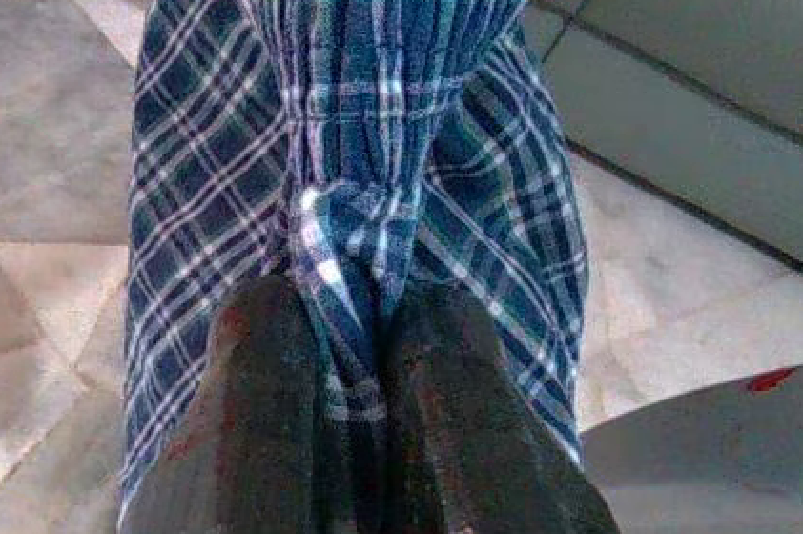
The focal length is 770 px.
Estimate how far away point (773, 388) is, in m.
0.331
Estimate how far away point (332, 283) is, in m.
0.084
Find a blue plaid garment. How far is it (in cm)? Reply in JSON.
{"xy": [350, 132], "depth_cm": 8.7}
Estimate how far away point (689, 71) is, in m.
0.957
